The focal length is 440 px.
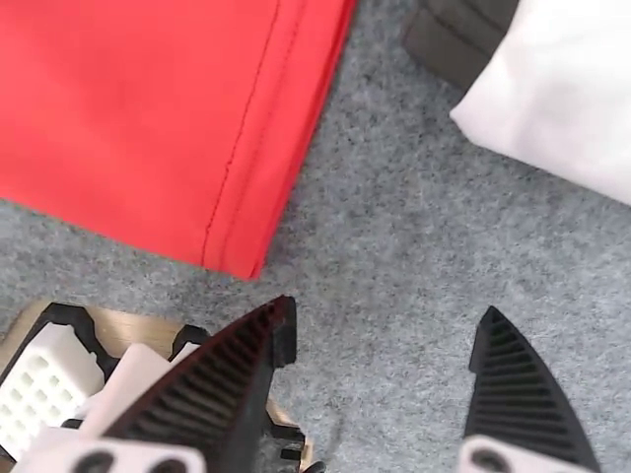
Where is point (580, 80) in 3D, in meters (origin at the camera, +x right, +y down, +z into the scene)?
(0.056, -0.034, 0.097)

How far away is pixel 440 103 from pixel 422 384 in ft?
0.37

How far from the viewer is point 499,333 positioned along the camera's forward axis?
0.11 meters

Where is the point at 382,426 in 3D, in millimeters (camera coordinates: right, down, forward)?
(26, 84, 198)

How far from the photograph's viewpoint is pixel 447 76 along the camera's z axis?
0.12 metres

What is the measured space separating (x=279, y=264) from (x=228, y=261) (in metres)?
0.02

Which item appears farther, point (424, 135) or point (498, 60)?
point (424, 135)

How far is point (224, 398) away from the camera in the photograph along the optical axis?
9.2 cm

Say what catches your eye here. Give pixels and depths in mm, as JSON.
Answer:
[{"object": "white shirt", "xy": [552, 89], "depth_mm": 101}]

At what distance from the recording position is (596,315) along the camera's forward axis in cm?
17.0

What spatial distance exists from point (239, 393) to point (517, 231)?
11.1cm

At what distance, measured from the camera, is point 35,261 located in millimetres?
169

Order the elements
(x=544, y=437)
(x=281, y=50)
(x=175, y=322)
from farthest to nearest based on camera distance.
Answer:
(x=175, y=322), (x=281, y=50), (x=544, y=437)

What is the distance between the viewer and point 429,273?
0.541 feet

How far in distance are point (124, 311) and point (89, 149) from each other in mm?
65

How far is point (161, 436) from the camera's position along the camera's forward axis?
0.264 ft

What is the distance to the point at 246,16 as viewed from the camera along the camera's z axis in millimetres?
130

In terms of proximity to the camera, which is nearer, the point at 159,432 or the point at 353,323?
the point at 159,432
